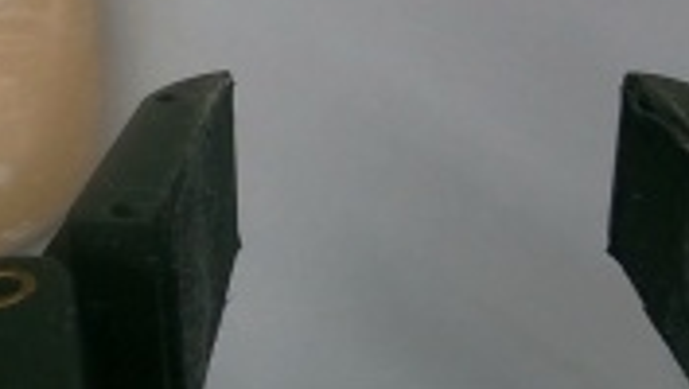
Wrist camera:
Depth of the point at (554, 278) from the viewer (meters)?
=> 0.152 meters
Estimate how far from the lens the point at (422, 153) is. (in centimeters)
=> 16.1 centimeters
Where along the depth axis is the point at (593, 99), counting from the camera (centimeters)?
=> 16.4 centimeters
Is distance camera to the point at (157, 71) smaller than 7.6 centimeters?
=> no
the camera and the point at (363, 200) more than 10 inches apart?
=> no
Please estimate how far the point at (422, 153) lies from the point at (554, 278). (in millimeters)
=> 33 millimeters
